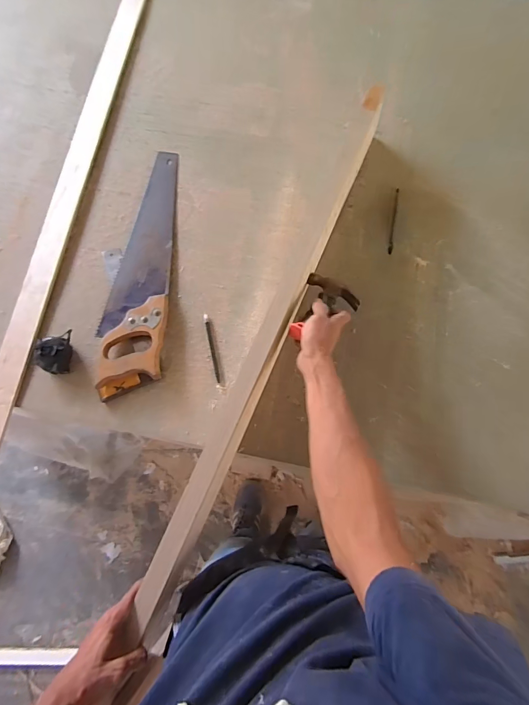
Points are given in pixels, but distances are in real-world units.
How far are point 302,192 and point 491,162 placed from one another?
1.792ft

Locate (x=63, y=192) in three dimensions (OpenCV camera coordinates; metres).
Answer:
(-0.429, -0.340, 0.783)

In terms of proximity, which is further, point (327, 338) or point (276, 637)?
point (327, 338)

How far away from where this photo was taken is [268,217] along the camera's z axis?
2.519 feet

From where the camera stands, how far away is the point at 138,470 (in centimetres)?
140.1

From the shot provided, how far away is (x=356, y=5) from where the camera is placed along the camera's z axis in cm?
90.0

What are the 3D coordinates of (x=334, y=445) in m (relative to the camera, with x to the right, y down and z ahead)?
(0.089, 0.118, 0.465)

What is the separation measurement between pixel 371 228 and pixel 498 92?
56.7 cm

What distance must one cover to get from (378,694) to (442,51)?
125.3 centimetres

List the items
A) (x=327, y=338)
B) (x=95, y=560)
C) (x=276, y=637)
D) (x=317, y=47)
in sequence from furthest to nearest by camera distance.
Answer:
(x=95, y=560), (x=317, y=47), (x=327, y=338), (x=276, y=637)

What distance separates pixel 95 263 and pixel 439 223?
0.71m

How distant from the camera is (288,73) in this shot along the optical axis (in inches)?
33.86

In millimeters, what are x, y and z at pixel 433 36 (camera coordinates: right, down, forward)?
(422, -786, 921)

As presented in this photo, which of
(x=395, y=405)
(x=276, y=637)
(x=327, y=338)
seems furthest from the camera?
(x=395, y=405)

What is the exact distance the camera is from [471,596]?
1196 mm

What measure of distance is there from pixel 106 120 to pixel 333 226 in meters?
0.57

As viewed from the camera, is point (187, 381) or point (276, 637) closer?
point (276, 637)

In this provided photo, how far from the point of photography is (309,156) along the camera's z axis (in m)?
0.79

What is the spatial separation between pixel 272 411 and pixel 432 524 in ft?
3.10

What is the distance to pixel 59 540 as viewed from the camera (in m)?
1.31

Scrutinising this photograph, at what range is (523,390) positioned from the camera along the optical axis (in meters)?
0.66

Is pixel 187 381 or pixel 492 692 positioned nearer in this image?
pixel 492 692

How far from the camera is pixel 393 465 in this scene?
619 millimetres
